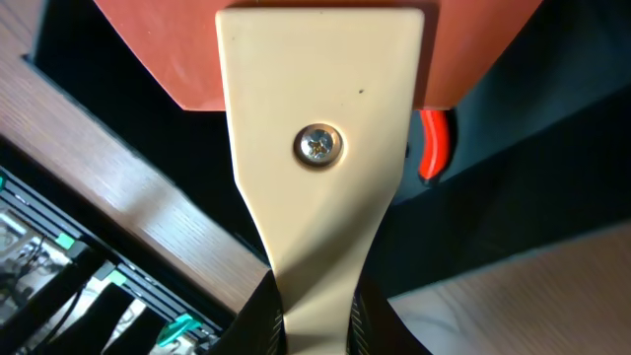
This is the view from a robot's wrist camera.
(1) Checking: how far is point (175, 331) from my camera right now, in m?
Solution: 0.365 meters
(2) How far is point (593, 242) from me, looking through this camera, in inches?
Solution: 8.1 inches
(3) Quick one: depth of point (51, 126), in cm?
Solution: 26.2 centimeters
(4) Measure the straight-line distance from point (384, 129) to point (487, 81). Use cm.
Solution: 14.0 centimeters
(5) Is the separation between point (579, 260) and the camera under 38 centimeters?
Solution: yes
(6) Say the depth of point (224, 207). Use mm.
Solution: 163 millimeters
